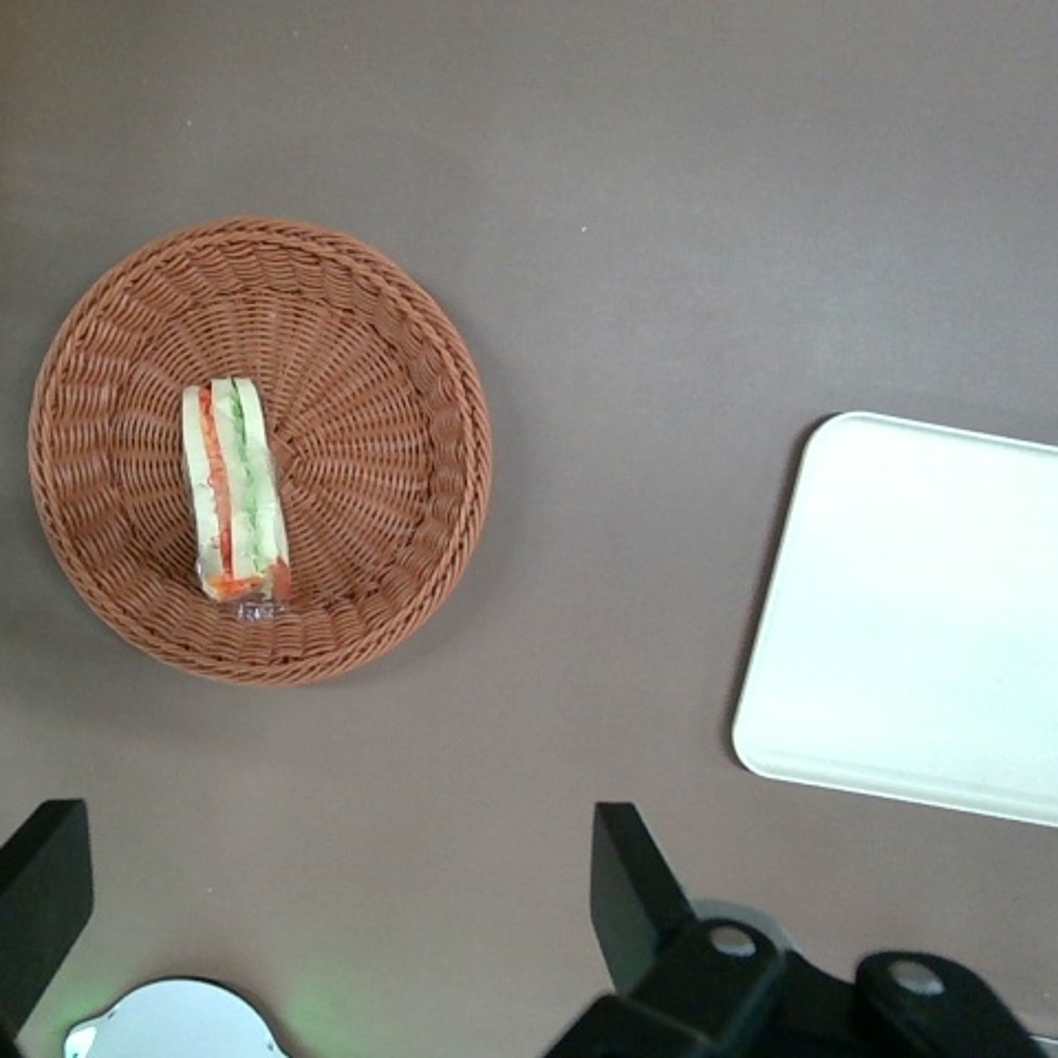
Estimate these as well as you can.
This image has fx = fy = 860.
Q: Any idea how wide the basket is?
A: ~290 mm
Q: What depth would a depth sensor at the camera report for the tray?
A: ~599 mm
